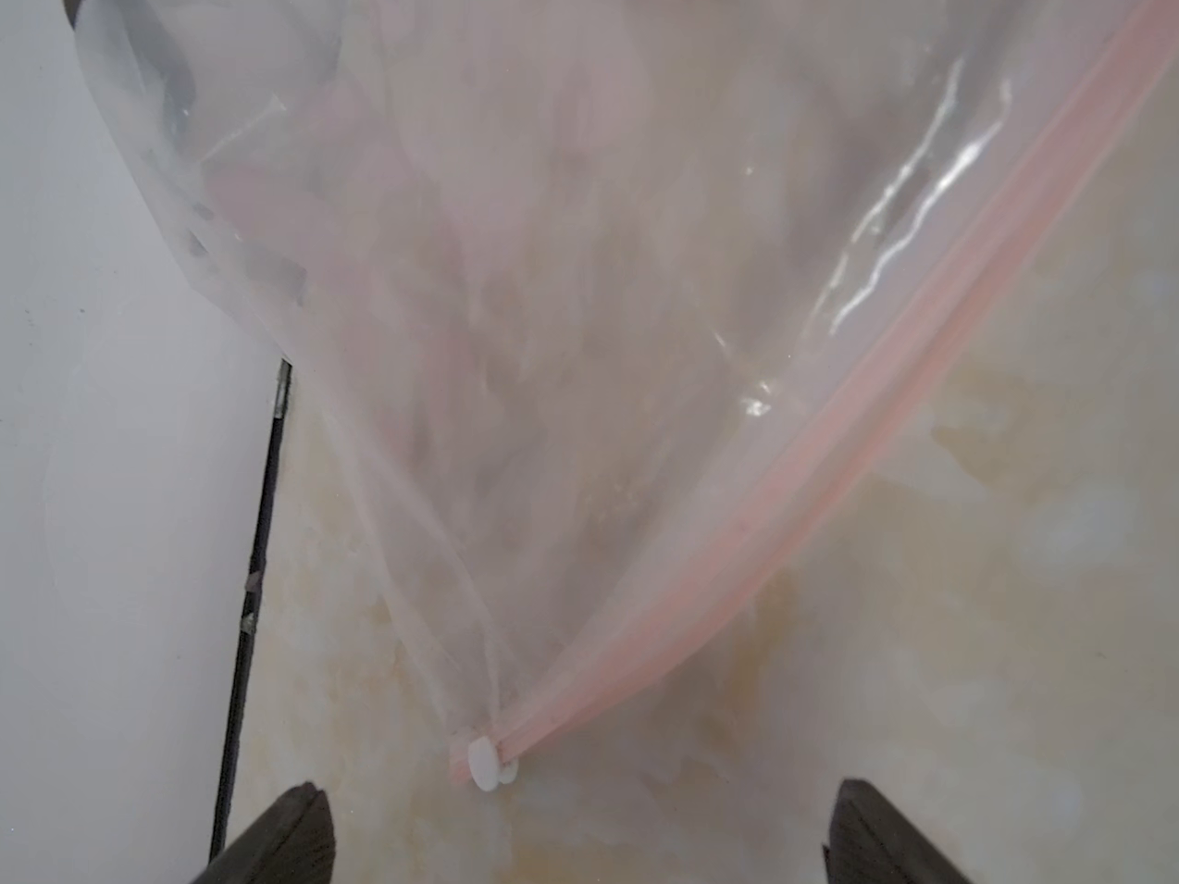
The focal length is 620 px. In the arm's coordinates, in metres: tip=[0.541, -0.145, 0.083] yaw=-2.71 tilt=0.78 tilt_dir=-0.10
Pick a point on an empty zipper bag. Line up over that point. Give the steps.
Empty zipper bag: pixel (588, 276)
Where the gripper would land: (753, 679)
Offset right in the image ≈ -0.047 m
Offset up in the image ≈ 0.092 m
Image right, in the arm's axes = (cos(yaw), sin(yaw)) = (cos(-2.71), sin(-2.71)) = (-0.908, -0.418)
Image up, in the arm's axes = (-sin(yaw), cos(yaw)) = (0.418, -0.908)
Move = offset right · image right + offset up · image up = -0.047 · (-0.908, -0.418) + 0.092 · (0.418, -0.908) = (0.081, -0.064) m
Target = tip + move = (0.541, -0.145) + (0.081, -0.064) = (0.622, -0.209) m
Length of the move = √(0.081² + (-0.064)²) = 0.103 m
Lined up before moving (within 0.02 m)? 0.103 ≥ 0.02, so no
